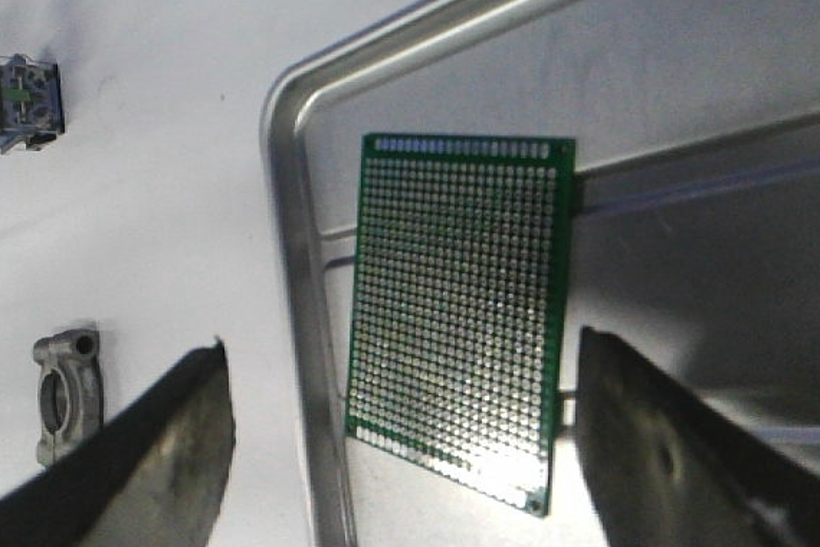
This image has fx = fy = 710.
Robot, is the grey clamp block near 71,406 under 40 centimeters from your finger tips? Yes
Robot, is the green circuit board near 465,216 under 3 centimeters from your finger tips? No
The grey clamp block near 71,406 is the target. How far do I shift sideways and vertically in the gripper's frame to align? 12.6 centimeters to the left, 10.1 centimeters down
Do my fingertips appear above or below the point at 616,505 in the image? Above
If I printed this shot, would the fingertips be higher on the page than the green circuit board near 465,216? No
